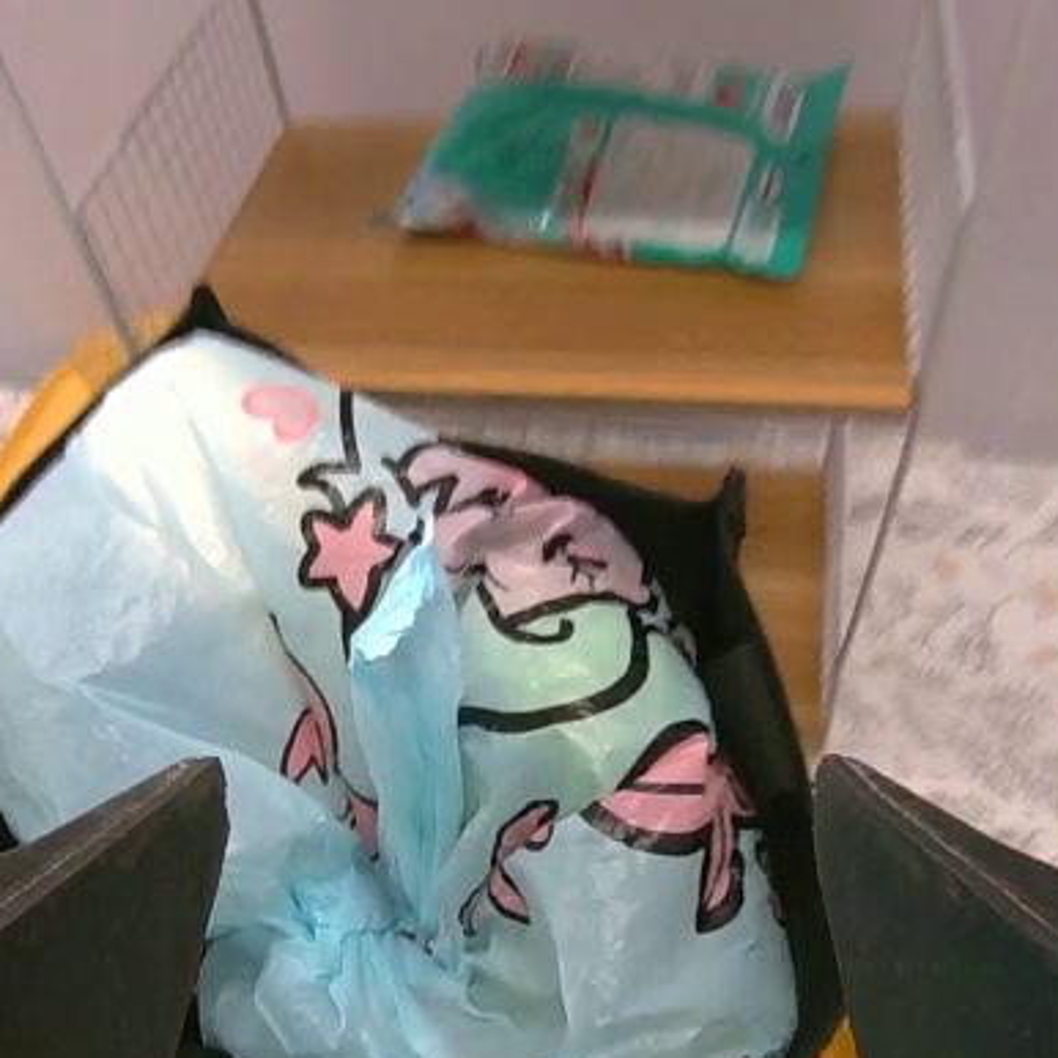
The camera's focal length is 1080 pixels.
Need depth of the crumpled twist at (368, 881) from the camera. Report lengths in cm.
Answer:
roughly 30.8 cm
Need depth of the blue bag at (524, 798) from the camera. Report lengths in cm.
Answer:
roughly 25.4 cm
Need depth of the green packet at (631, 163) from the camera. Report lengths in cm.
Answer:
roughly 42.9 cm
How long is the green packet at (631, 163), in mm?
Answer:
roughly 159 mm
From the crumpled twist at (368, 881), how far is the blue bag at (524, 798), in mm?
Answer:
roughly 77 mm
